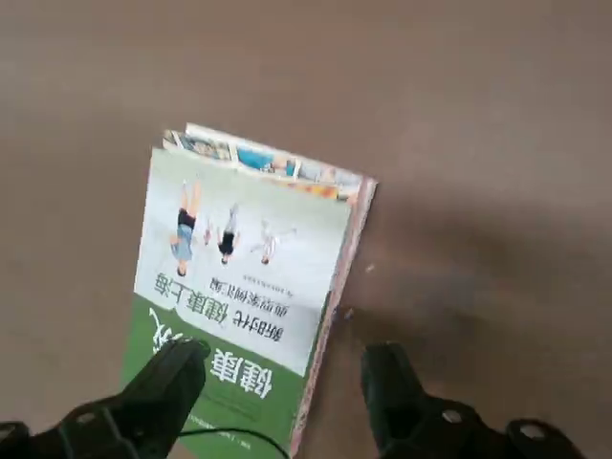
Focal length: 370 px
- camera range to pixel <557, 302>: 9.0 inches
- pixel <338, 177>–pixel <145, 168> distance: 8.2 inches
- camera-to-pixel <338, 177> distance: 9.9 inches
- camera depth of pixel <338, 188>: 9.9 inches
- pixel <501, 420> range from camera: 9.8 inches
- pixel <41, 182> or pixel <145, 168> in front: pixel <145, 168>
